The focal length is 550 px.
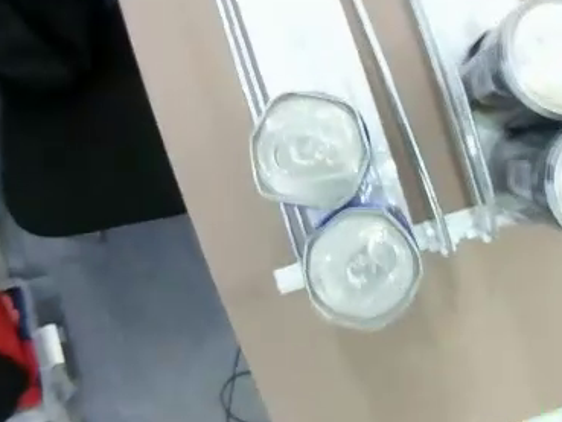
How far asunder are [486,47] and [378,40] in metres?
0.118

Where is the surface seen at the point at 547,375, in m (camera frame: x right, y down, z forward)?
(0.196, 0.118, 0.361)

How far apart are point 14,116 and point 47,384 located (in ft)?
2.360

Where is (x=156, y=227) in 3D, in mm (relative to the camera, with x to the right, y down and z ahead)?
(-310, 37, 1352)

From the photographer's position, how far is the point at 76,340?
1424 millimetres

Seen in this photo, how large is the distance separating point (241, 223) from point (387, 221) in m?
0.172

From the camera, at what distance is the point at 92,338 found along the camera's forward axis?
1.414 metres

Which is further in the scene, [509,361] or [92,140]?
[92,140]

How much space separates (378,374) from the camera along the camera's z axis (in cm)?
38.1

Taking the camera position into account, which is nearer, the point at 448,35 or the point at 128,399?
the point at 448,35

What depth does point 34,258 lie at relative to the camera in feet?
4.681

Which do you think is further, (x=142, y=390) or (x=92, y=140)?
(x=142, y=390)

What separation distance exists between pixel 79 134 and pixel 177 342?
0.651 metres

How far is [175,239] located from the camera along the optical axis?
4.417 feet

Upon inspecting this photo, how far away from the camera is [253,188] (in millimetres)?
382

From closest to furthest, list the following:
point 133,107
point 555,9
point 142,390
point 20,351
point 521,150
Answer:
point 555,9, point 521,150, point 133,107, point 20,351, point 142,390

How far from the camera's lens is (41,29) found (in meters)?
0.793

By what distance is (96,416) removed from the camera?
1.436m

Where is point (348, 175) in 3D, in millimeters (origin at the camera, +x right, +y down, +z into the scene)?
(28, -15, 231)

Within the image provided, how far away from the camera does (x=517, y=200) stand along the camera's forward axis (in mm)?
286

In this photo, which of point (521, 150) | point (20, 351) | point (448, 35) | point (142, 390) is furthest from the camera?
point (142, 390)

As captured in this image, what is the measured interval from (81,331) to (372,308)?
1.349 m
